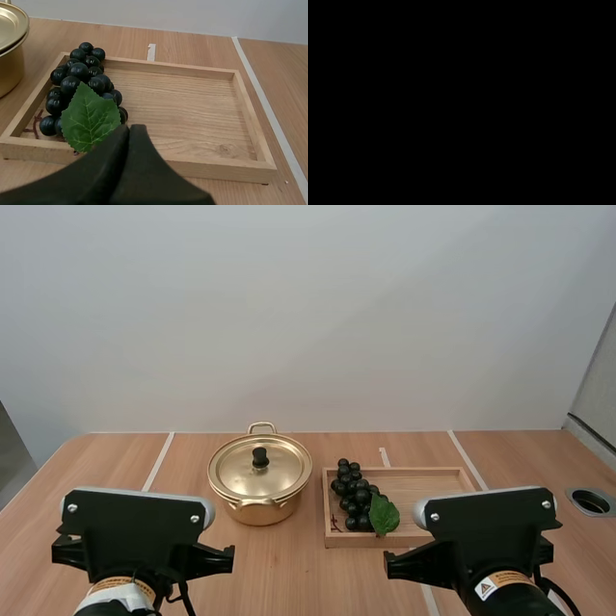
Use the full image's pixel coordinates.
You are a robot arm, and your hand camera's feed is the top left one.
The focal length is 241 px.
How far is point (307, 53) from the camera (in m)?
0.462
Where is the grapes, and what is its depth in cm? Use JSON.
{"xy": [77, 82], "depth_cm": 23.5}
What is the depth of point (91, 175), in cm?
6.4
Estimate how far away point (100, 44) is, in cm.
42.1
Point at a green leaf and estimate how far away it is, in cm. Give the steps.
Pixel: (88, 115)
Opposite edges: (73, 147), (103, 98)
Size in the image = √((103 - 73)² + (147 - 98)²) = 57 px
True size ≈ 5.0 cm
Distance = focal length × true size / size in the image = 241 × 5.0 / 57 = 21.1 cm
